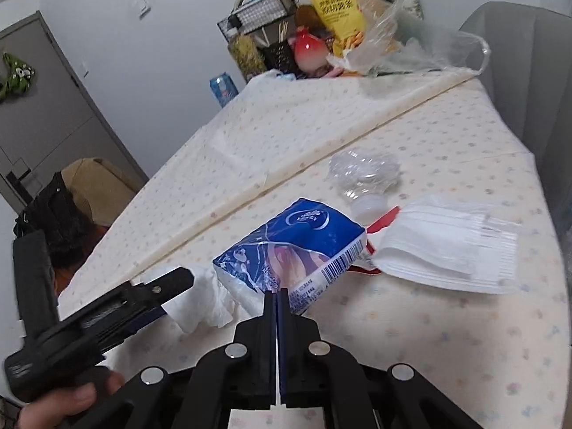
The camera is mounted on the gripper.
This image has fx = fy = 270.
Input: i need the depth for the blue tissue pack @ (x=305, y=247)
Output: The blue tissue pack @ (x=305, y=247) sits about 14.3 cm away.
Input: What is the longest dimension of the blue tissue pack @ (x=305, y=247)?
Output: 7.9 cm end to end.
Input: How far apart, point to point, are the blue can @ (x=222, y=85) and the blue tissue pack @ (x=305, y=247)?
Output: Just about 69.2 cm.
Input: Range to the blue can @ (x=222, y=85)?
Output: I'd estimate 67.7 cm.
